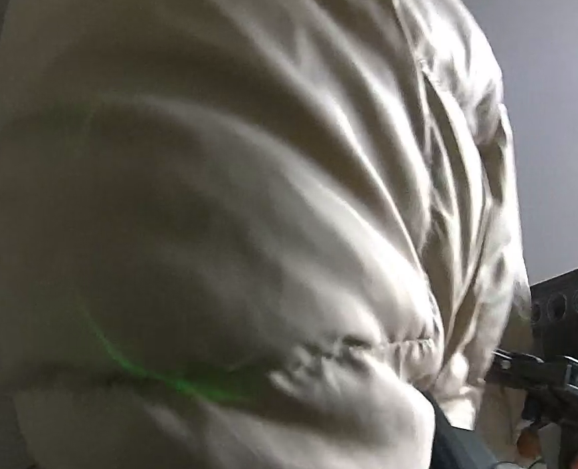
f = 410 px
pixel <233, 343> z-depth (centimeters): 5.8
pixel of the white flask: white flask not found
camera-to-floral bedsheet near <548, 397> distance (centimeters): no floral bedsheet in this image
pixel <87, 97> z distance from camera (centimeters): 6.4
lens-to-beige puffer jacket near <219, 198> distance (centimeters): 6.2
